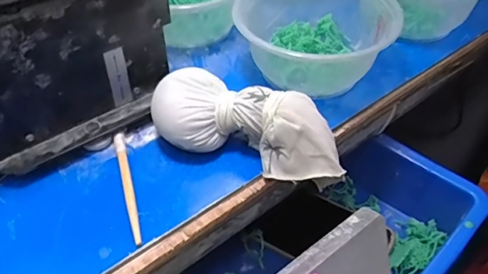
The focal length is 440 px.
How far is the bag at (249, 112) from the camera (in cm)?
32.6
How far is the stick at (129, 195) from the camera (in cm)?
31.0
